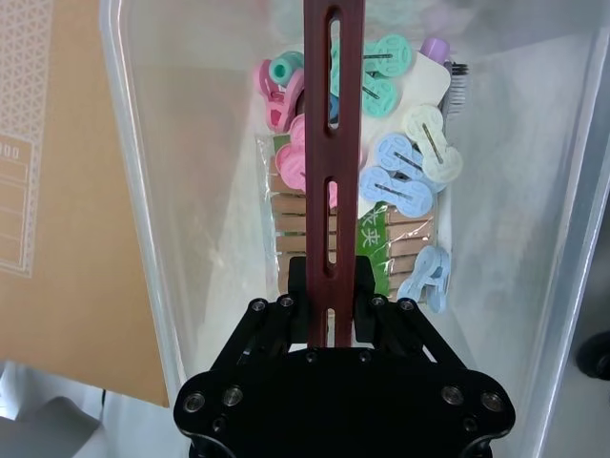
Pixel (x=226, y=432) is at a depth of 10cm.
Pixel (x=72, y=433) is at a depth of 50cm.
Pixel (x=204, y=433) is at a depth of 10cm.
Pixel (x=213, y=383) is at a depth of 11cm.
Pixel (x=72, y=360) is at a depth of 48cm.
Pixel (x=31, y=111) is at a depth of 41cm.
